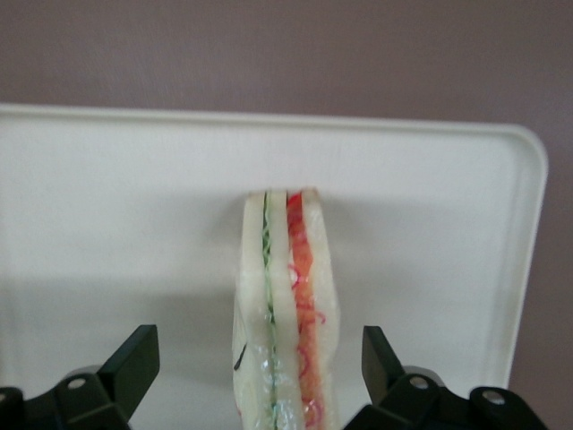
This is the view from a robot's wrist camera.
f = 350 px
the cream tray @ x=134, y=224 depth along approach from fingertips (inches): 2.7
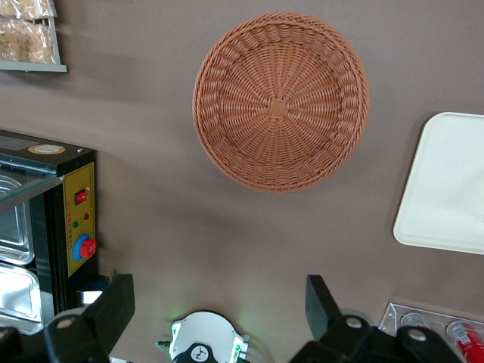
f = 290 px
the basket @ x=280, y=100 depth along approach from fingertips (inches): 15.5
